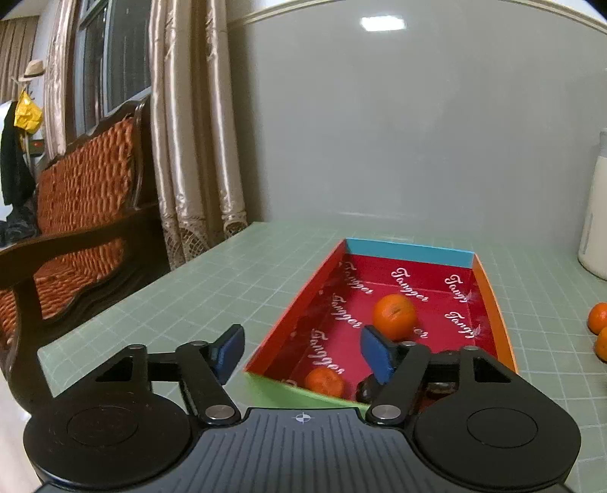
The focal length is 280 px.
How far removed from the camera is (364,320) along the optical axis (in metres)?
0.282

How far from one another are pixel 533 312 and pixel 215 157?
2.187ft

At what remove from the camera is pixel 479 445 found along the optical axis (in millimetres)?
42

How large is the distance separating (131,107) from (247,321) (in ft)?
2.701

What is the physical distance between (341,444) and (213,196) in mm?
664

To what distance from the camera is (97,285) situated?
59.0cm

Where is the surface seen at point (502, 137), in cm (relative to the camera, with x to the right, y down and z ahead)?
(37.4, -23.2, 39.4)

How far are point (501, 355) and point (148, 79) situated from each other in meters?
1.544

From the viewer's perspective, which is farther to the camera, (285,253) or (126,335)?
(285,253)

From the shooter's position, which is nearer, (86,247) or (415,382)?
(415,382)

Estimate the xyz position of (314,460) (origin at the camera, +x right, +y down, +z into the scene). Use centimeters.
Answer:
(0.2, 3.9, 4.6)

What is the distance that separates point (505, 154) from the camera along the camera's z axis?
1.326 ft

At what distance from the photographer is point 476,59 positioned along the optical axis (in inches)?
13.96

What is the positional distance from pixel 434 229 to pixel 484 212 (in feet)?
0.370

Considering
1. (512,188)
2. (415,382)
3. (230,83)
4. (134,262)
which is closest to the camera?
(415,382)

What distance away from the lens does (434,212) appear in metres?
0.515

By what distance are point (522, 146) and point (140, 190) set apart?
0.895 meters

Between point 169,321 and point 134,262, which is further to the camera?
point 134,262

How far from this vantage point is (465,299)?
0.297 meters

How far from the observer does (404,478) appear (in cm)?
3.9

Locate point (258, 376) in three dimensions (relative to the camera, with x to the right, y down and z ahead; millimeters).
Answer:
(-25, 64, 148)

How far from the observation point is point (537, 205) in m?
0.403

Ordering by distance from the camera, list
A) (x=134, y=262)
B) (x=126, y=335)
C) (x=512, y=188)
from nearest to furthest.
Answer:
(x=126, y=335), (x=512, y=188), (x=134, y=262)
